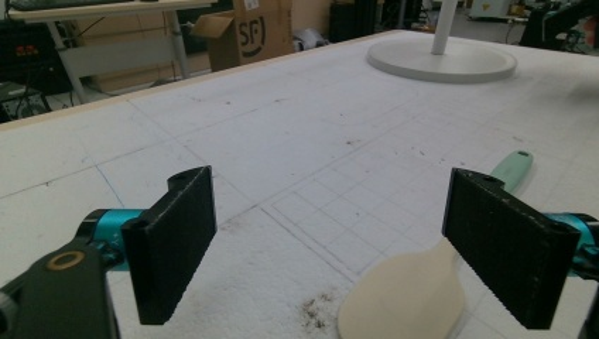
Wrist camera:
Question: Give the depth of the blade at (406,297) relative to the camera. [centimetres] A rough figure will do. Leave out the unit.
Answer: 14

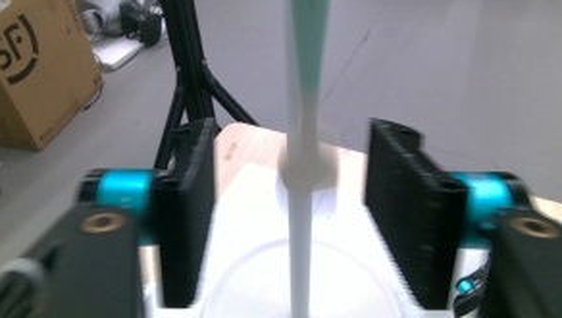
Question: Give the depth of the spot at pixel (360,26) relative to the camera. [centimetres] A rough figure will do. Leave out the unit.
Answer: 219

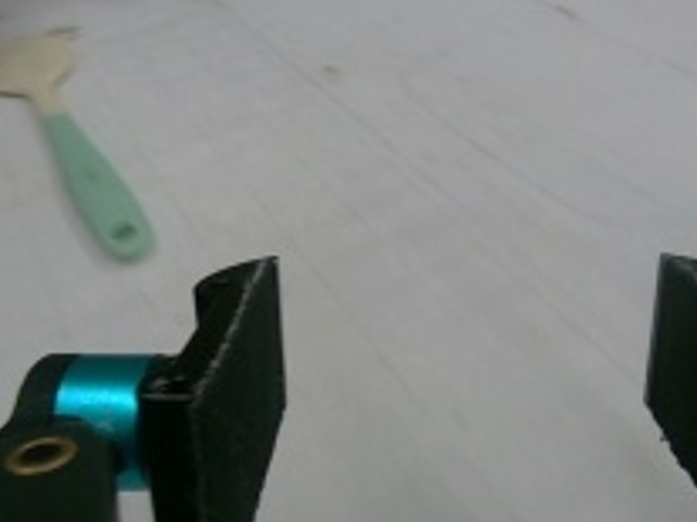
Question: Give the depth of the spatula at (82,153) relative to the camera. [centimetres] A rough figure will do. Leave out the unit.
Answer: 29

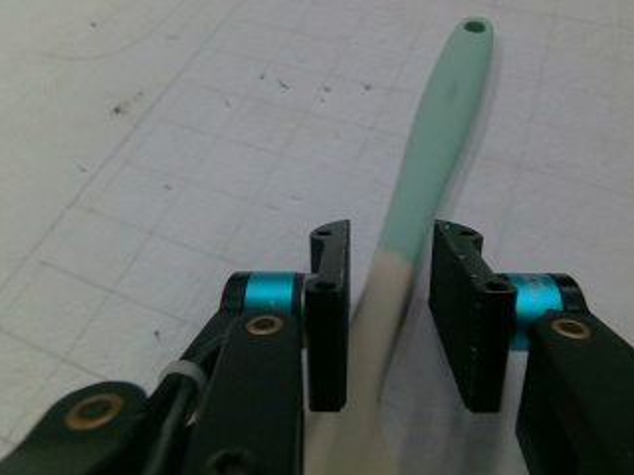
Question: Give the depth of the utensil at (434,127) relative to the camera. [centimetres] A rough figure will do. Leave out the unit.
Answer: 14

